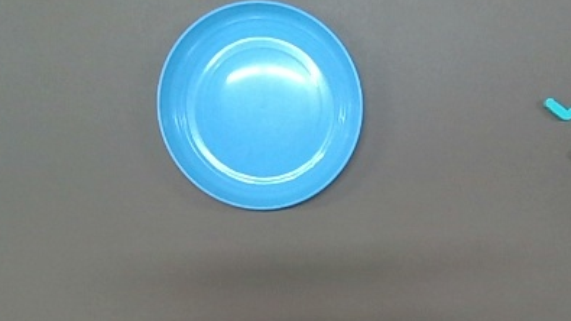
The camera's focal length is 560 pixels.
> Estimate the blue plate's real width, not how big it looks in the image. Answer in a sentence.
It measures about 199 mm.
